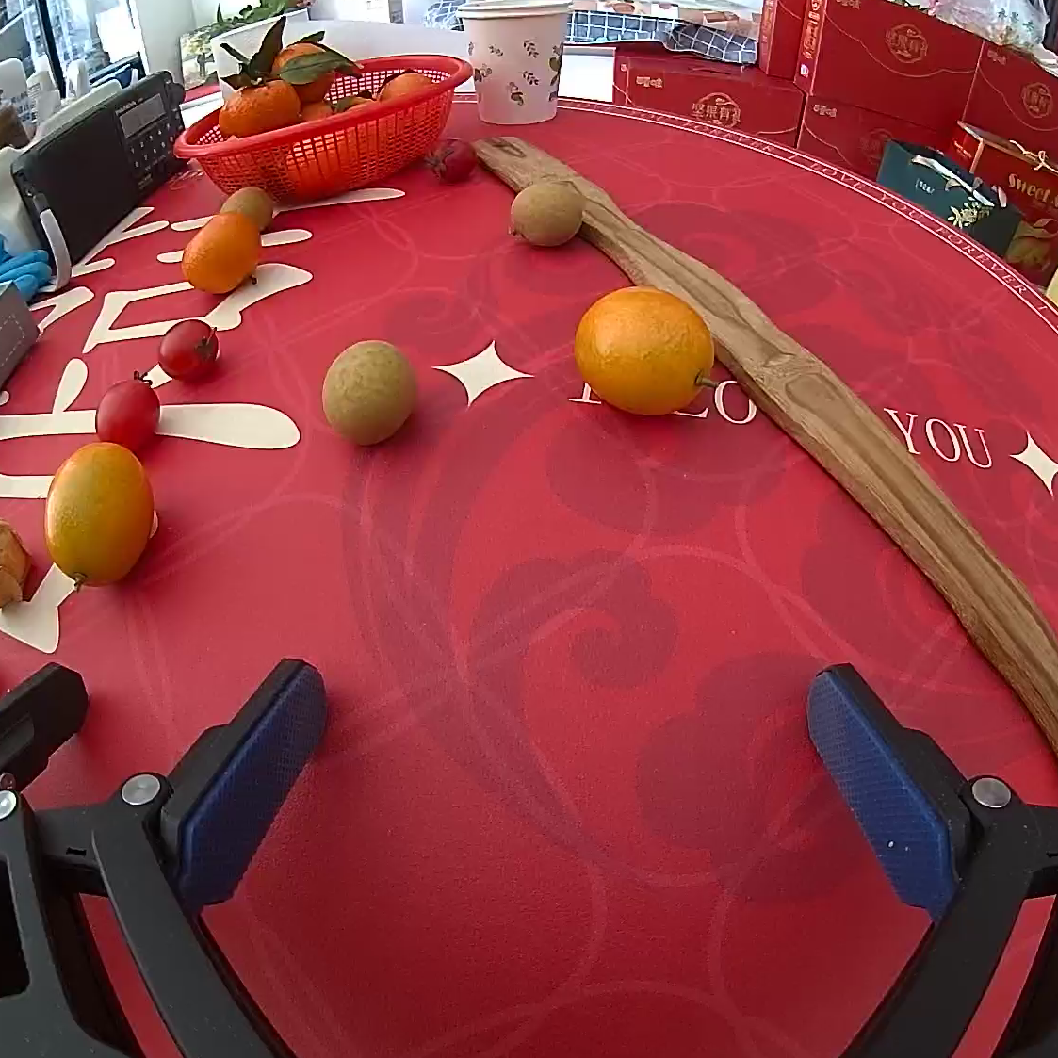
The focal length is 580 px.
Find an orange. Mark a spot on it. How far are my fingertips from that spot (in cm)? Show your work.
Where the fingertips would meet: pixel (570, 660), depth ≈ 12.9 cm
Orange: pixel (645, 350), depth ≈ 13.8 cm
Forward = object depth − fingertip depth = 13.8 − 12.9 = 0.9 cm
Right of the fingertips ≈ 1.8 cm
Down from the fingertips ≈ -7.3 cm
Total distance = √(forward² + right² + down²) = √(0.9² + 1.8² + (-7.3)²) = 7.6 cm
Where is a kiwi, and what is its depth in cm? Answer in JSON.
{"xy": [546, 210], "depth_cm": 19.8}
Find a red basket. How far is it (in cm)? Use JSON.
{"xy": [358, 147], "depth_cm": 22.6}
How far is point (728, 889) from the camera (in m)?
0.09
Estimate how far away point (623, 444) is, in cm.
15.4
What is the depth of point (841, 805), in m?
0.10
